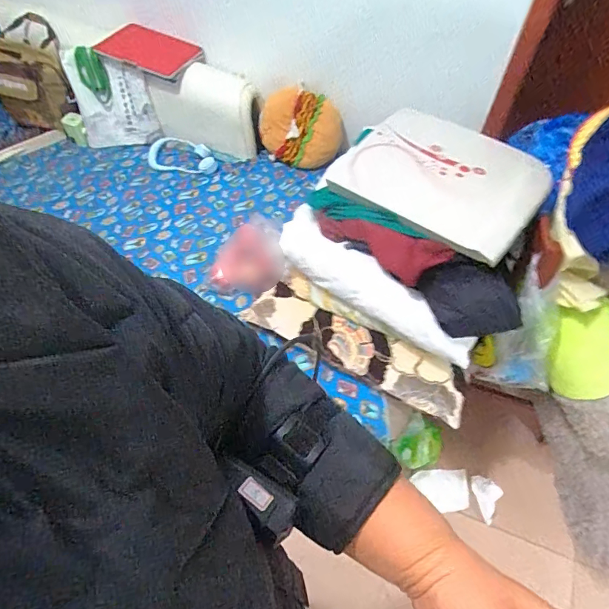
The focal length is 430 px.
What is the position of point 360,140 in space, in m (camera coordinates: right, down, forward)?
(0.135, -0.400, 1.042)

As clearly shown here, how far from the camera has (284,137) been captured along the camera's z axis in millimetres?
1470

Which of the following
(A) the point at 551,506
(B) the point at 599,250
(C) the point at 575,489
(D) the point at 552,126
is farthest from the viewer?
(A) the point at 551,506

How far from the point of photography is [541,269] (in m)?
0.84

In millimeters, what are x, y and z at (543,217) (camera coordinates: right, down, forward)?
(473, -173, 848)

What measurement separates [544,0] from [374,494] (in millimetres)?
1327

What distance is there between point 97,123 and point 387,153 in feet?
4.25

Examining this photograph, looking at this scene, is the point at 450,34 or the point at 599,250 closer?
the point at 599,250

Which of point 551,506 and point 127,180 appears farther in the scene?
point 127,180

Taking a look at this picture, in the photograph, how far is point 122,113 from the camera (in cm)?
163.3

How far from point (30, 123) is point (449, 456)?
212.3 cm

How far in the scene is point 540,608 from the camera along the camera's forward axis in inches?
10.33

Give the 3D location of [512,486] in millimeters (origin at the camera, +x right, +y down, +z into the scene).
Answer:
(700, 610, 1437)

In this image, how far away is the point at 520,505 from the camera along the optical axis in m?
1.41

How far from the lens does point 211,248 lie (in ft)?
4.58

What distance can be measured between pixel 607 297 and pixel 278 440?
0.81 meters

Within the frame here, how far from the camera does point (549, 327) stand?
837 mm

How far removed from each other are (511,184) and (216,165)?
1042 millimetres

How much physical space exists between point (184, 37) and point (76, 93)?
511mm

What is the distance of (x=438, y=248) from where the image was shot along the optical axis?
869mm

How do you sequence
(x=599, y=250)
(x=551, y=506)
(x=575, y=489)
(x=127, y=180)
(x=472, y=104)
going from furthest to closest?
(x=472, y=104) → (x=127, y=180) → (x=551, y=506) → (x=575, y=489) → (x=599, y=250)

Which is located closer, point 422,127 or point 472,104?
point 422,127

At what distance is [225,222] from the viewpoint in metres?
1.42
